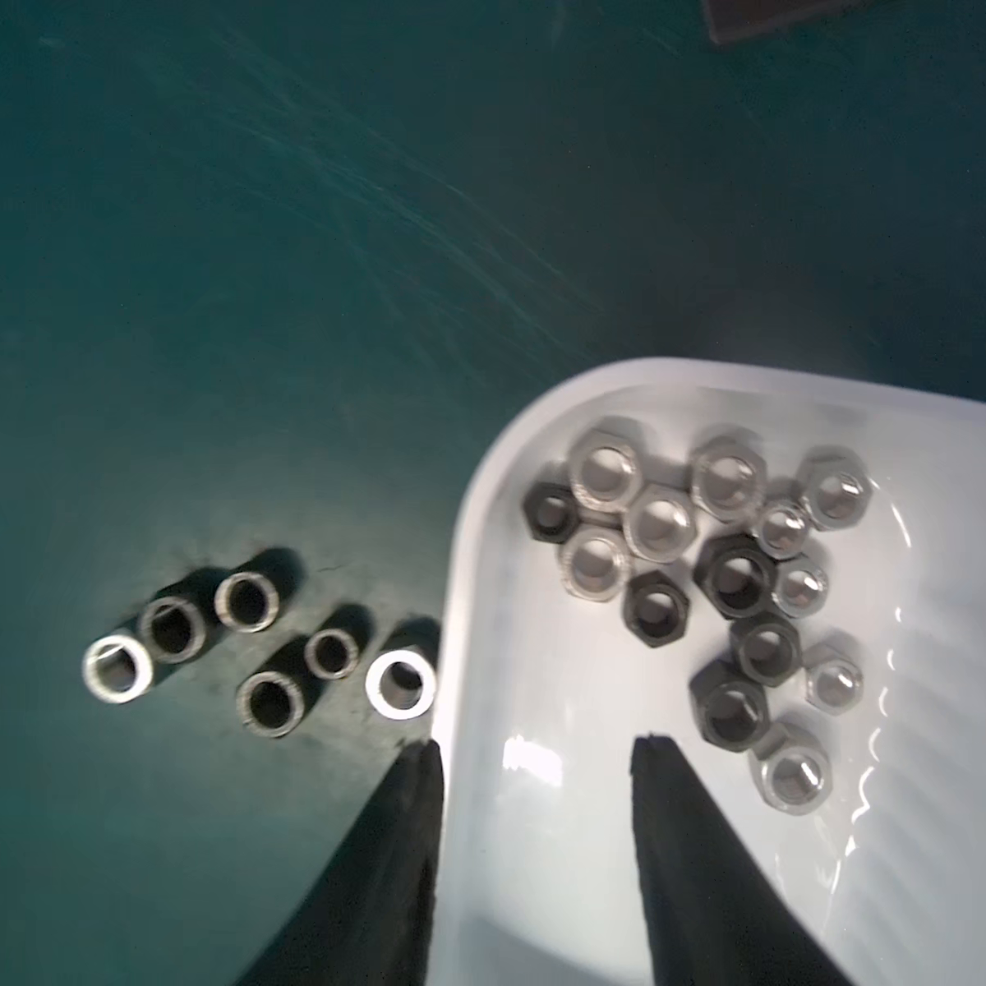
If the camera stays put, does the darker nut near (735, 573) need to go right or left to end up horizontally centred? left
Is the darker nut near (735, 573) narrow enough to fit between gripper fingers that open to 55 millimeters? yes
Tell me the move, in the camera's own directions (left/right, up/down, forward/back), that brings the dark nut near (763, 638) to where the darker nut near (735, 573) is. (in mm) left: 12, then up: 22, then back: 5
